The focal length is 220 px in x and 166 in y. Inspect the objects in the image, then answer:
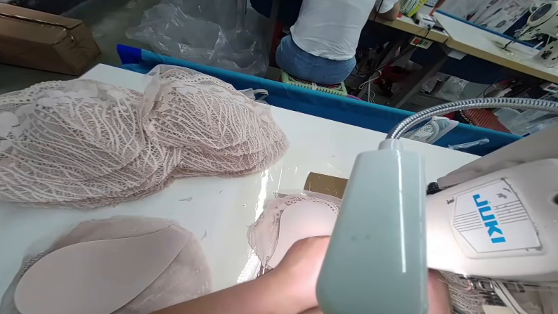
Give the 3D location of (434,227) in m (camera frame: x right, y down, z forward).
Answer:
(0.112, 0.065, 0.139)

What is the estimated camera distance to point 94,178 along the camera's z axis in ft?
0.735

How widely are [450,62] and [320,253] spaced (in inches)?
70.10

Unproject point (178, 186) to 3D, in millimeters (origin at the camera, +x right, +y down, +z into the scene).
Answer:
(-123, 49, 273)

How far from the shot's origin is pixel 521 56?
4.389 feet

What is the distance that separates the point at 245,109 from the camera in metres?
0.317

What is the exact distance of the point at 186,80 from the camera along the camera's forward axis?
0.981 ft

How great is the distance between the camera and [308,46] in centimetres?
99.0

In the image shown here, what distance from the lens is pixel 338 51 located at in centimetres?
99.0

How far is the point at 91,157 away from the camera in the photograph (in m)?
0.215

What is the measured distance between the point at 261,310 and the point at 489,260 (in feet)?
0.531

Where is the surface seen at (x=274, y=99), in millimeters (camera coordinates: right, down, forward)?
(-6, -160, 536)

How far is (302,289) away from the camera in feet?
0.526

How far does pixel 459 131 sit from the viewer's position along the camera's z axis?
589mm
